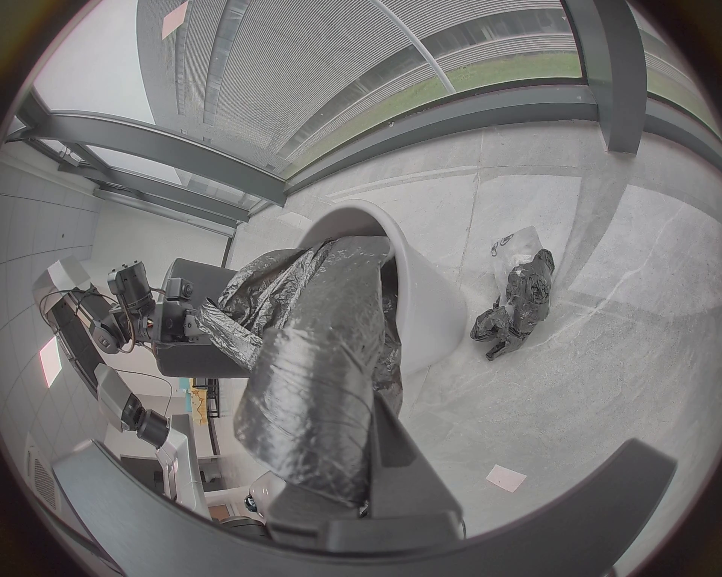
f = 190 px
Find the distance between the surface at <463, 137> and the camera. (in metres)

0.345

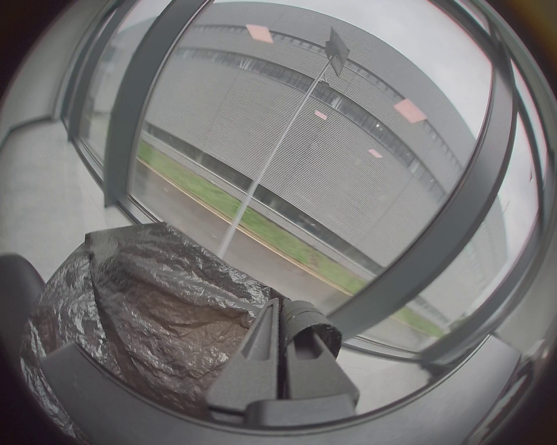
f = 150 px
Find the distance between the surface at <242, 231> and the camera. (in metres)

0.674

